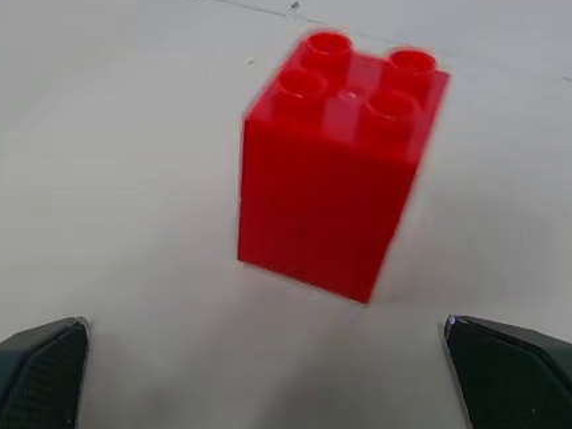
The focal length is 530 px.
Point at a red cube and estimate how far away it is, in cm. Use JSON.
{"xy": [338, 127], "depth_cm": 8.9}
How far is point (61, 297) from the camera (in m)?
0.113
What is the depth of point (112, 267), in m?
0.118
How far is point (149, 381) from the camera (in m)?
0.101
